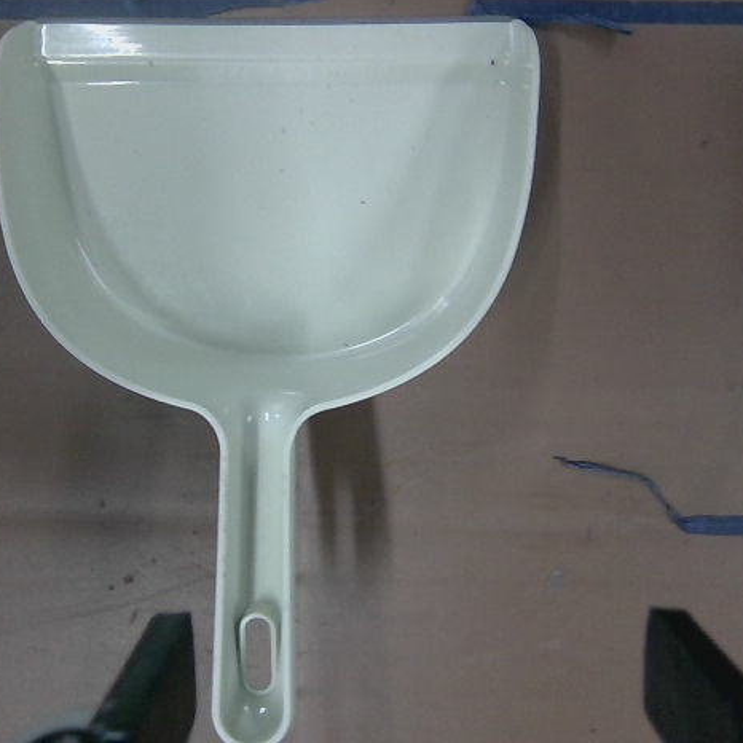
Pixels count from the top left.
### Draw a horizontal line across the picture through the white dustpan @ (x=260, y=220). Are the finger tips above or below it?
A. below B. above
A. below

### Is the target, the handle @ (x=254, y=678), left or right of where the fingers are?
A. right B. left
B. left

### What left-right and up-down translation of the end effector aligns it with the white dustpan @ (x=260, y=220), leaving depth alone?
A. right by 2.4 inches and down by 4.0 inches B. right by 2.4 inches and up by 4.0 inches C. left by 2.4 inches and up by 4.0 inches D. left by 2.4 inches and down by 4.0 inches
C. left by 2.4 inches and up by 4.0 inches

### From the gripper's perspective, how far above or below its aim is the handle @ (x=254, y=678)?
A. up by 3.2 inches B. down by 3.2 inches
B. down by 3.2 inches

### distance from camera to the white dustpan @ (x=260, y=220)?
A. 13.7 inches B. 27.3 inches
A. 13.7 inches

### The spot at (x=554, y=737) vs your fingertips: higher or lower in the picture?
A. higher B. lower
B. lower

